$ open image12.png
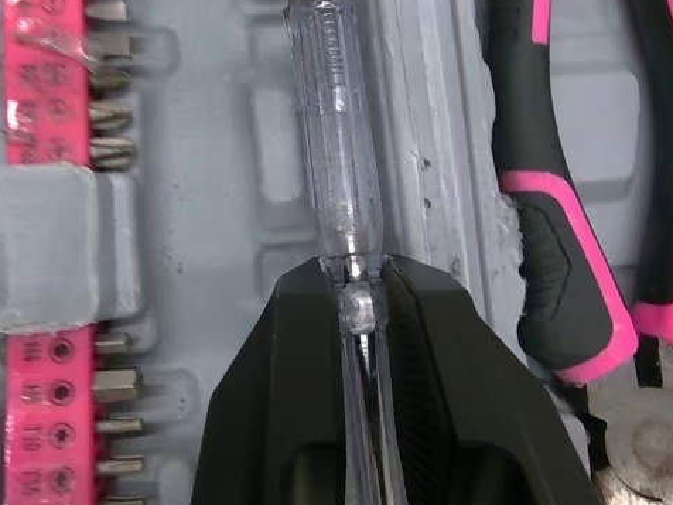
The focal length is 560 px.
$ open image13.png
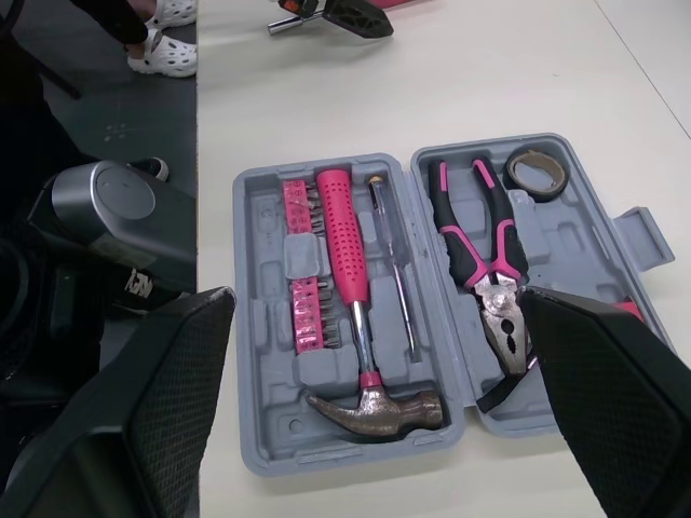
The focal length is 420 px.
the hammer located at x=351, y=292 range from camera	258 millimeters.
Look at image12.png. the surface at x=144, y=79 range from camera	119 millimeters.
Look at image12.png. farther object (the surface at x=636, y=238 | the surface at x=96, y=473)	The surface at x=636, y=238.
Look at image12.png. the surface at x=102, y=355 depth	108 millimeters.
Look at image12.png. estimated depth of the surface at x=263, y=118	113 millimeters.
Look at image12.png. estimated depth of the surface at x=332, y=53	108 millimeters.
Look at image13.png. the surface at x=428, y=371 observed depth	243 millimeters.
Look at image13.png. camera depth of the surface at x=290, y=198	291 millimeters.
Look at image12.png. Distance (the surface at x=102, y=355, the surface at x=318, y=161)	57 millimeters.
